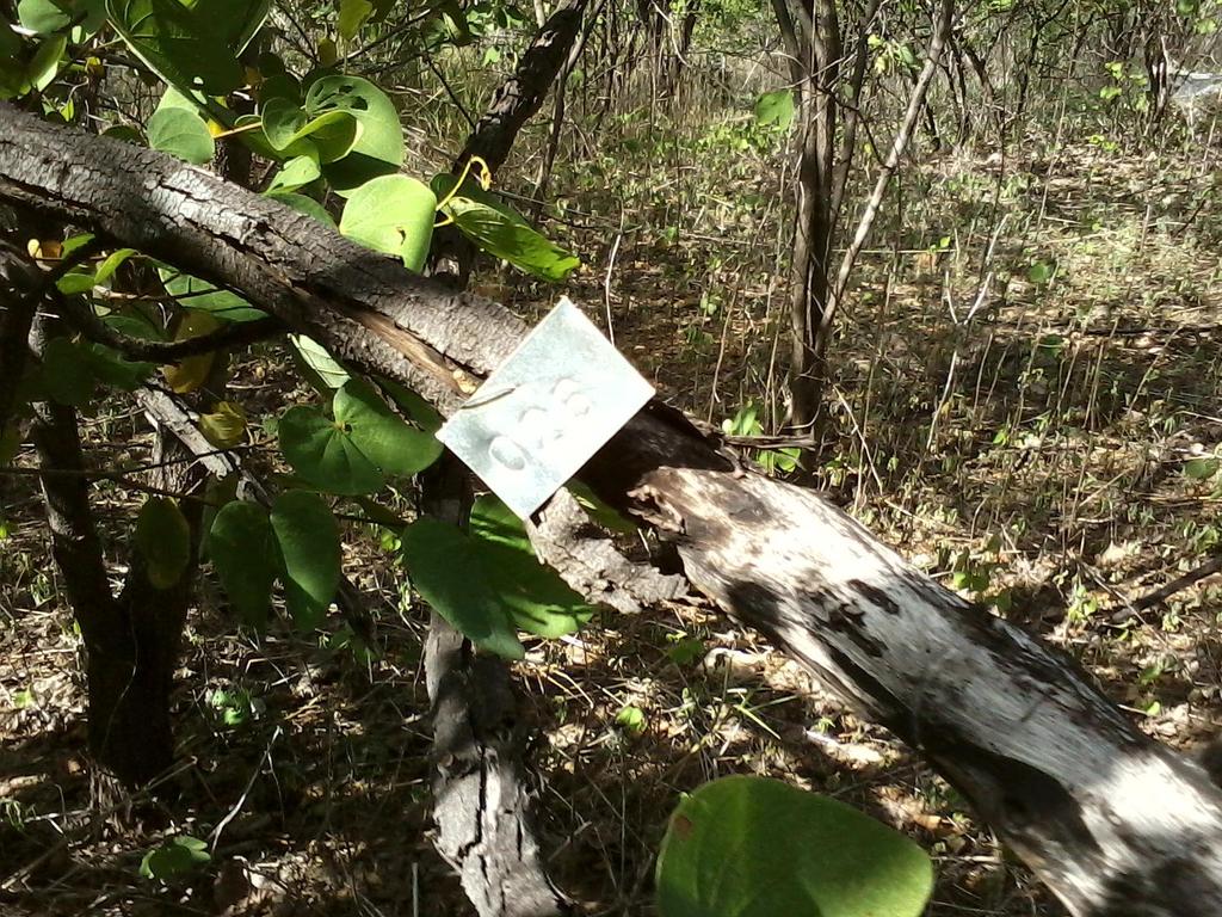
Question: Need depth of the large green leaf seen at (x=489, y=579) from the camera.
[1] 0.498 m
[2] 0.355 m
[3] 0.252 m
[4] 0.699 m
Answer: 4

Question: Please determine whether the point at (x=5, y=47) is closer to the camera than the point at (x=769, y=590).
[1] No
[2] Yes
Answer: 1

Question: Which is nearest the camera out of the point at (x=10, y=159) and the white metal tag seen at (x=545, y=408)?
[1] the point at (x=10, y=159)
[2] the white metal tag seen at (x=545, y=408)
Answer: 2

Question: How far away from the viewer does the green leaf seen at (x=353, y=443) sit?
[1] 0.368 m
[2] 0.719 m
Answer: 2

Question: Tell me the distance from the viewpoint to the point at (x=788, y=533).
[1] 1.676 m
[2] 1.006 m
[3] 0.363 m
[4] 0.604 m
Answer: 4

